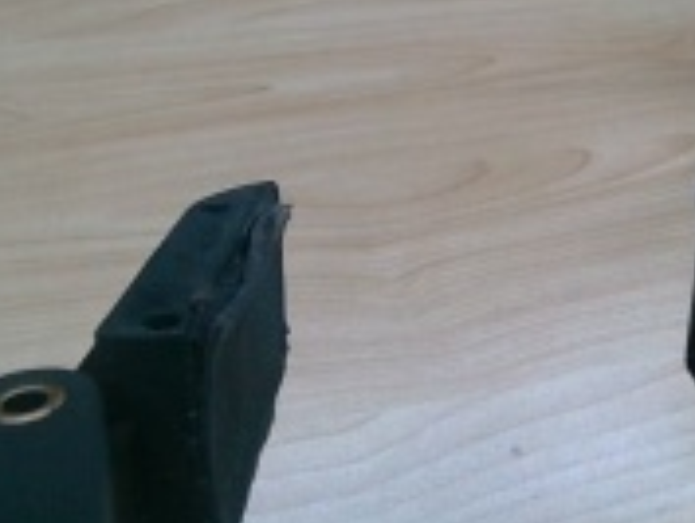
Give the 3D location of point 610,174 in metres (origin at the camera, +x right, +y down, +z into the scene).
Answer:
(0.102, -0.033, 0.322)

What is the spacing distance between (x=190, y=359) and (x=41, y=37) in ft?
1.07

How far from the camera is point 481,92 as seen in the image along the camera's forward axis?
34.9 centimetres

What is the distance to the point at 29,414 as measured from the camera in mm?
69

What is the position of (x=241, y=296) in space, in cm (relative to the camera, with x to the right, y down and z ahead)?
(-1.0, 0.3, 8.2)

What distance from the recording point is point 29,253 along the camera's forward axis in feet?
0.95

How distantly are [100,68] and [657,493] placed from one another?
26.0 centimetres

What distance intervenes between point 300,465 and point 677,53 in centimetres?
25.5

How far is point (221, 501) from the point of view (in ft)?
0.26

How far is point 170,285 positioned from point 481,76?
0.970ft

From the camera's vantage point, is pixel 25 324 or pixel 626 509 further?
pixel 25 324

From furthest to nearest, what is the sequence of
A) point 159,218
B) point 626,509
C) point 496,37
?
point 496,37
point 159,218
point 626,509

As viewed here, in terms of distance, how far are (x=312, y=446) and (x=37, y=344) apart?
9.0cm

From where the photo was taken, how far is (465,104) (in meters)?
0.34

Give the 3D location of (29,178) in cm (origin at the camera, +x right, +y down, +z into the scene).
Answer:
(-11.2, -3.0, 31.0)

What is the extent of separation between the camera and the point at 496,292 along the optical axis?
0.935 ft

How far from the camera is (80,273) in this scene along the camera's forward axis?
0.28m

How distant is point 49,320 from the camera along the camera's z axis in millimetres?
273

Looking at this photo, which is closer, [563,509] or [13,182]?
[563,509]

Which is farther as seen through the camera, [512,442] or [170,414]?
[512,442]

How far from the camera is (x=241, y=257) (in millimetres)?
87

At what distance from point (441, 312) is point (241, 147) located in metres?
0.10

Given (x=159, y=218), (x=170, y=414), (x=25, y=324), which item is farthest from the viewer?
(x=159, y=218)
